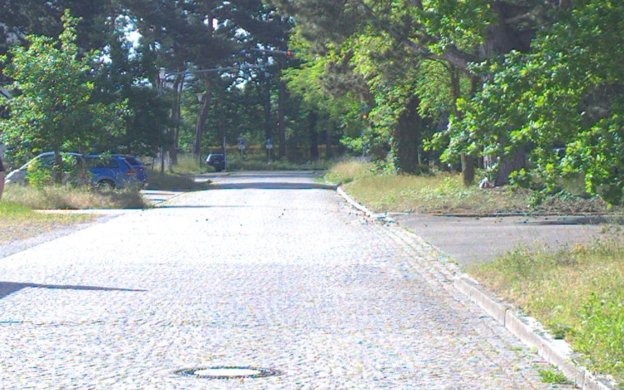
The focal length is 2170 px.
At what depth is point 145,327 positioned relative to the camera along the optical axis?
720 inches

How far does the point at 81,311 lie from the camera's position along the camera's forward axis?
1957 cm

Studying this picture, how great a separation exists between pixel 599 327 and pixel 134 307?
5589mm

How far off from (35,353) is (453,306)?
6.68 meters

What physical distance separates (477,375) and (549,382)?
0.59 m

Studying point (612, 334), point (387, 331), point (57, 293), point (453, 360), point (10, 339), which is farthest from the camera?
point (57, 293)

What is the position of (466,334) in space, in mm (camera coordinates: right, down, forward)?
(1309, 1178, 18524)

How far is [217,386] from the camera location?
46.1ft

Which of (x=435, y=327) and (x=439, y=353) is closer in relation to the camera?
(x=439, y=353)

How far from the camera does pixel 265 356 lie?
16.2 metres

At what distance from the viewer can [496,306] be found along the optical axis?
71.7 ft

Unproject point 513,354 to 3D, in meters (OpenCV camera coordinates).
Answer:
(1.54, 1.22, 16.74)

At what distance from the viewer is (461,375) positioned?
1508 cm

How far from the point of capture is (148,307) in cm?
2015

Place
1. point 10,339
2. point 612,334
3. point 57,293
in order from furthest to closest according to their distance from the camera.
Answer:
1. point 57,293
2. point 10,339
3. point 612,334

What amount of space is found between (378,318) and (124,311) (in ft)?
7.56

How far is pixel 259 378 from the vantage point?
14.5 m

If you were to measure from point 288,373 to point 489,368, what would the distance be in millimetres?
1534

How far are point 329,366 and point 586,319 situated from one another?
8.26 ft

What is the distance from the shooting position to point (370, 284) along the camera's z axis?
2466 cm

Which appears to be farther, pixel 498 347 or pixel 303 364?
pixel 498 347

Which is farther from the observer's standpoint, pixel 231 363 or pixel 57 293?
pixel 57 293

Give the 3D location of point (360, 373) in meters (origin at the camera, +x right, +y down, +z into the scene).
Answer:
(0.34, 1.23, 14.98)
